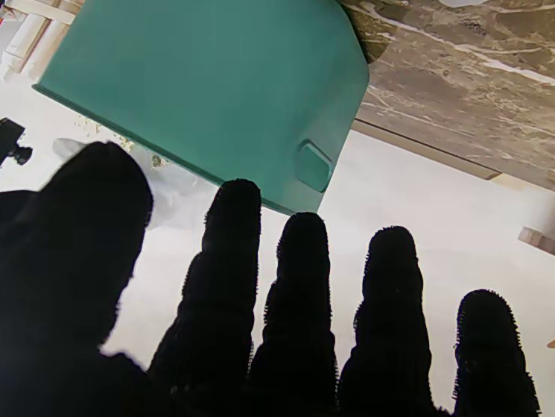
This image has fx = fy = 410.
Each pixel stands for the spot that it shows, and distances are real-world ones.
Straight-line distance, pixel (x=490, y=195) to pixel (x=247, y=109): 0.437 m.
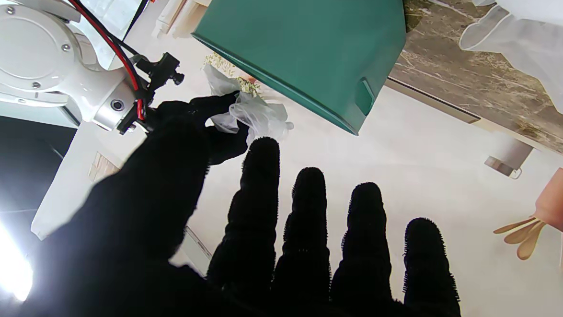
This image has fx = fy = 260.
Straight-line distance, pixel (x=15, y=208) to pixel (x=103, y=259): 3.363 m.
